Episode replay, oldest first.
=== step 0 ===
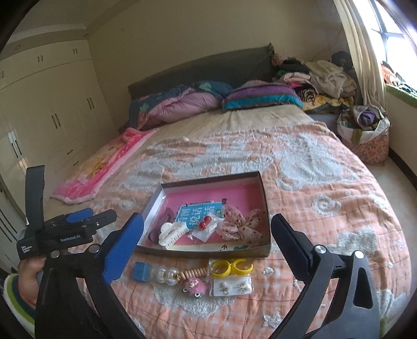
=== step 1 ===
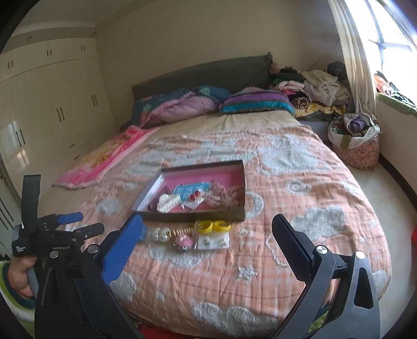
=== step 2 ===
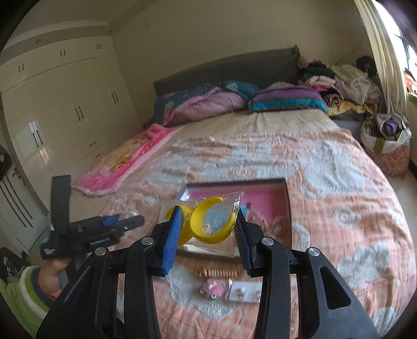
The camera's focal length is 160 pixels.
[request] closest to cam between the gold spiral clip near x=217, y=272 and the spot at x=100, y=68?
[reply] The gold spiral clip near x=217, y=272.
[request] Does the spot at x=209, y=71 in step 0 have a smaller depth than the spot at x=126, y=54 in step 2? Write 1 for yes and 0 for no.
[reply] 1
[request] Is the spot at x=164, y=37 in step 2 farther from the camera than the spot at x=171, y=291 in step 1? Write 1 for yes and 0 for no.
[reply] 1
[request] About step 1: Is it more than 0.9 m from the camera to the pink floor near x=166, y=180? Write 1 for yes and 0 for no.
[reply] 0
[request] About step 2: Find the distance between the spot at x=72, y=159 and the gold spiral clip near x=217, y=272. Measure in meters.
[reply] Approx. 2.395 m.
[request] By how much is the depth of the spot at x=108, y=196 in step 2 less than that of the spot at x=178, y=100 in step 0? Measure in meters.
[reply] 0.683 m.
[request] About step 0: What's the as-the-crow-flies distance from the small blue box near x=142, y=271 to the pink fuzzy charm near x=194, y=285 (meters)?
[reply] Approx. 0.116 m.
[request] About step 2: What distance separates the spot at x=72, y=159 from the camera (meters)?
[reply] Approx. 1.648 m.
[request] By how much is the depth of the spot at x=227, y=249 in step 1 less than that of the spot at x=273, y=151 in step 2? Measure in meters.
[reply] 0.307 m.
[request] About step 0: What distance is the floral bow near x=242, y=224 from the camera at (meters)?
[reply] Approx. 0.306 m.
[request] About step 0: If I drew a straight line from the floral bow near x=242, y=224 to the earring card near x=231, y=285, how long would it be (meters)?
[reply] Approx. 0.127 m.
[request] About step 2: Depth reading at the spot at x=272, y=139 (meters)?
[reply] Approx. 0.681 m.
